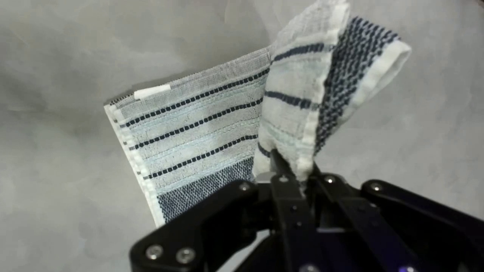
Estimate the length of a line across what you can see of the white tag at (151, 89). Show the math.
Real span ≈ 4.1 cm
Edge pixels: (134, 96), (169, 84)
Span in pixels = √((169 − 134)² + (96 − 84)²) = 37 px
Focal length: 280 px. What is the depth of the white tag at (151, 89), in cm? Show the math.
Depth = focal length × real span / span in pixels = 280 × 4.1 / 37 = 31.0 cm
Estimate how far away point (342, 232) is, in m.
0.096
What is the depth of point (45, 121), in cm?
29.3
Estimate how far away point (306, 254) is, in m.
0.074
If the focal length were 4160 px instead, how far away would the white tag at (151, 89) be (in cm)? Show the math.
Depth = focal length × real span / span in pixels = 4160 × 4.1 / 37 = 461.0 cm
